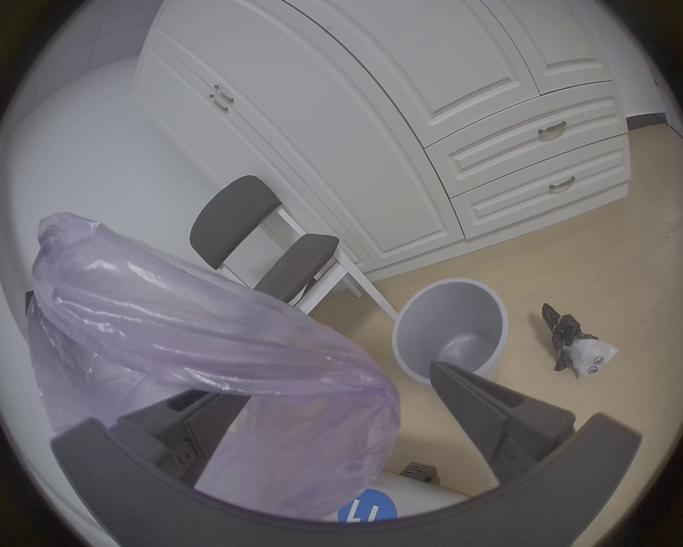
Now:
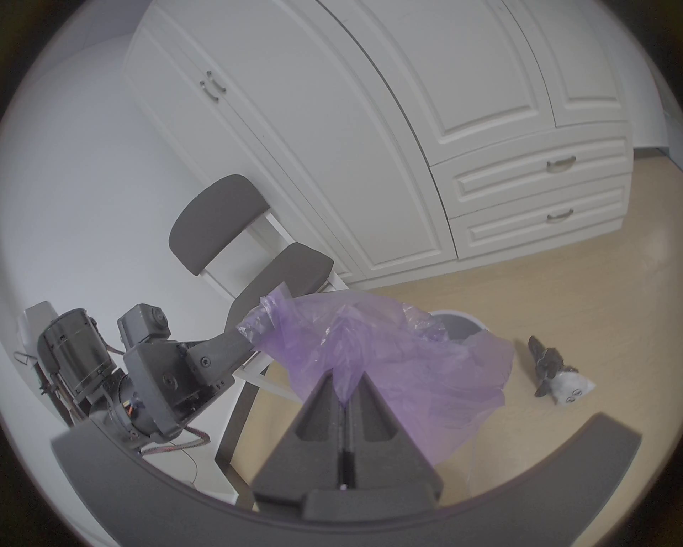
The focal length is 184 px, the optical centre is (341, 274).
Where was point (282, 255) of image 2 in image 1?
[293, 247]
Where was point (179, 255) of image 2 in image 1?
[199, 251]
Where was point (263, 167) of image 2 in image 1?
[273, 167]
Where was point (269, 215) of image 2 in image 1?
[281, 210]
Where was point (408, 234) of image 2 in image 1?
[413, 218]
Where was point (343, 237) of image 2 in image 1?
[351, 227]
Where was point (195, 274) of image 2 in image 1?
[215, 267]
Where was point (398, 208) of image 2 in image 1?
[400, 192]
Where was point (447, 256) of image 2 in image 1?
[455, 237]
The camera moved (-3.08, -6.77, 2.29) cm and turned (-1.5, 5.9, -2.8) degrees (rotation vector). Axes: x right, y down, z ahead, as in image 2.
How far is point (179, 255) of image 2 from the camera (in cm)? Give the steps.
In image 1: (199, 251)
Lens distortion: too large to triangulate
Estimated depth ≈ 52.6 cm
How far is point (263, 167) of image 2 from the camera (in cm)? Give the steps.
In image 1: (273, 167)
Lens distortion: too large to triangulate
Estimated depth ≈ 55.3 cm
